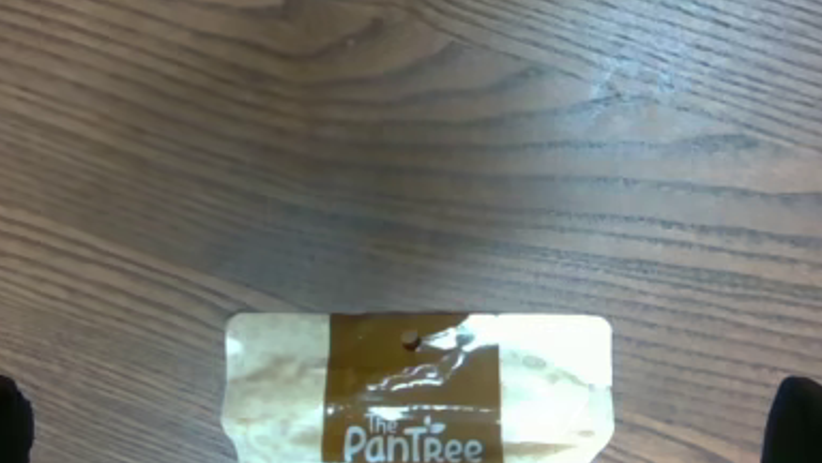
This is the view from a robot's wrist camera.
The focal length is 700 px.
Prompt: In this picture, the Pantree pouch is left of the gripper or right? Reply in plain English.
Response: My answer: right.

Prompt: With 70 mm more along my pointing direction, would I still be short of the Pantree pouch? Reply YES or NO.
Response: YES.

Prompt: To aim at the Pantree pouch, must I shift up or down in what my camera sees? Reply in plain English.
Response: Move down in the image.

